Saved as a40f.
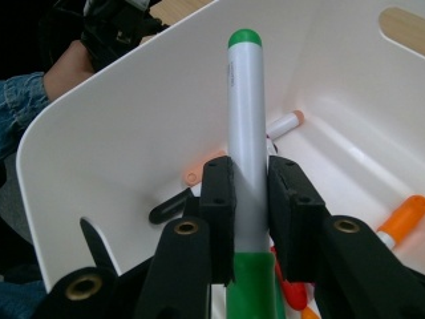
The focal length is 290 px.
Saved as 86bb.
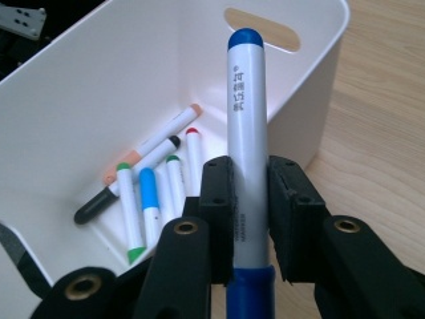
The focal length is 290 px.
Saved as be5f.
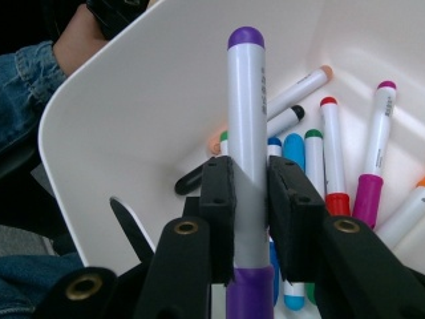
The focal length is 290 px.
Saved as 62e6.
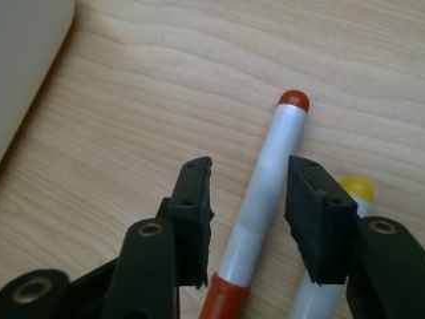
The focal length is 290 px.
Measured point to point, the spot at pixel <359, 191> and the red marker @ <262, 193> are 40 mm apart.
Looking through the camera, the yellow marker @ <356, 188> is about 118 mm away.
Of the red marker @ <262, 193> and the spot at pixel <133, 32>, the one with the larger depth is the spot at pixel <133, 32>.
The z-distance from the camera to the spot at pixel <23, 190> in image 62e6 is 160 mm.
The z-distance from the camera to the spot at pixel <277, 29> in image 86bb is 398 mm.
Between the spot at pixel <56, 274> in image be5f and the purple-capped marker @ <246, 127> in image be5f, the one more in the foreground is the purple-capped marker @ <246, 127> in image be5f.
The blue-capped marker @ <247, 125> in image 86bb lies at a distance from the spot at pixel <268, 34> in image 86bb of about 350 mm.
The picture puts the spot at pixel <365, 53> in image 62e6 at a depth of 141 mm.
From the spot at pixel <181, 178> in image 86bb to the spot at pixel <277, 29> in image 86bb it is 257 mm.
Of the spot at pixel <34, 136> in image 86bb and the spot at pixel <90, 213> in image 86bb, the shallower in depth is the spot at pixel <34, 136> in image 86bb.
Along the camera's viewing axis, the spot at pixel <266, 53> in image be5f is 235 mm out.
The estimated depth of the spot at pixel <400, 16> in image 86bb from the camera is 359 mm.
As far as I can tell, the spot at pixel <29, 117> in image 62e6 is 167 mm from the camera.
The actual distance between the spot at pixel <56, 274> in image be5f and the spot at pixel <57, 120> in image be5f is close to 169 mm.
